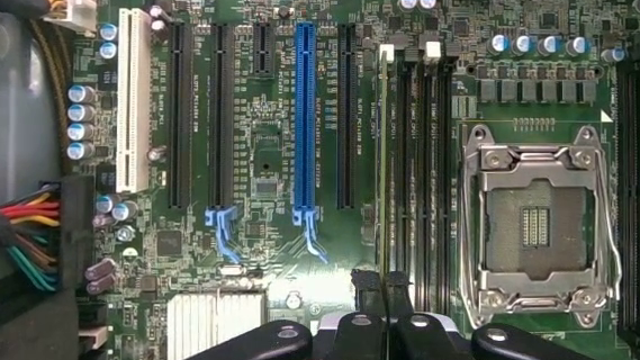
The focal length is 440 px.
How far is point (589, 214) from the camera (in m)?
0.22
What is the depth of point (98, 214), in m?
0.21
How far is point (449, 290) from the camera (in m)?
0.22
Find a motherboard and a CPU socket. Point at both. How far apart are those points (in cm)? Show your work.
Motherboard: pixel (416, 109), depth ≈ 22.3 cm
CPU socket: pixel (538, 248), depth ≈ 22.2 cm
Gap across the image ≈ 9.3 cm
Depth gap = 22.3 - 22.2 = 0.1 cm
Straight-line distance = √(gap across the image² + depth gap²) = √(9.3² + 0.1²) = 9.3 cm
